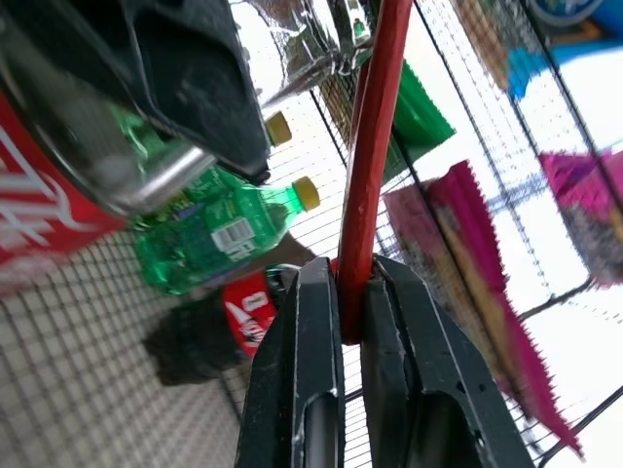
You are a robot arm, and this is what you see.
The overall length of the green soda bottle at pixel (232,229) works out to 15.6 cm.
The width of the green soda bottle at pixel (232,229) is 5.4 cm.
